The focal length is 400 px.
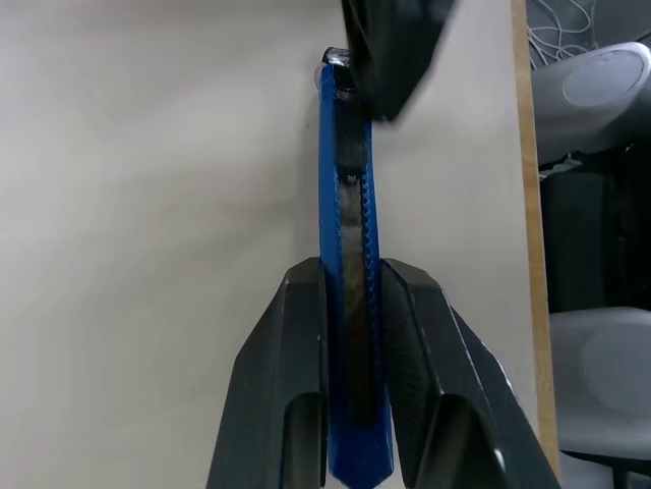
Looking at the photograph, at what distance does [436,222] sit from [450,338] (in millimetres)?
63

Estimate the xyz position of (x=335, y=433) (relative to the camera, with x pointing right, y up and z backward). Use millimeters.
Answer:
(2, -39, -84)

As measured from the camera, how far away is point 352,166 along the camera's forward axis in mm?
102

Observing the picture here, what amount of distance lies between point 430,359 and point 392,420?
0.028 m

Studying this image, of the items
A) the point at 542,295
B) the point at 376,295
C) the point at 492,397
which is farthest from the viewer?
the point at 542,295

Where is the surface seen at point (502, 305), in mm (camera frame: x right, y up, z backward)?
(54, -18, -121)

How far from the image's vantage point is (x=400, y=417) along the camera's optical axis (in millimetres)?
74

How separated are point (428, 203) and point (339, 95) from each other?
0.142 feet

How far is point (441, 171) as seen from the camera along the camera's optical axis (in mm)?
129

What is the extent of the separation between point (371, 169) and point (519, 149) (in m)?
0.068

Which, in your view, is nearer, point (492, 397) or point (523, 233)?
point (492, 397)

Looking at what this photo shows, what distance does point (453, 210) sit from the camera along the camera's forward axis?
0.414ft

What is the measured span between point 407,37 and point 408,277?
4.8 centimetres

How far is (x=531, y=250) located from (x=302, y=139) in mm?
81

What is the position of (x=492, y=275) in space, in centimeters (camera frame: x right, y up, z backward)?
(5.1, -0.9, -12.3)

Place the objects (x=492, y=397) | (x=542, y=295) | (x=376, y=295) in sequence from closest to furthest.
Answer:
(x=492, y=397) < (x=376, y=295) < (x=542, y=295)

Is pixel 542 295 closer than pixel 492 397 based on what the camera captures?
No

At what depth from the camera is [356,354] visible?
0.283 feet

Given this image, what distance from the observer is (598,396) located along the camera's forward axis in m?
0.262

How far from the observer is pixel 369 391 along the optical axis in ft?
0.279

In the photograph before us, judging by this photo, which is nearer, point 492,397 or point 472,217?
point 492,397

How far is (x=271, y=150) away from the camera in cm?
12.3

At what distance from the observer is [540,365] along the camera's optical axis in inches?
4.63
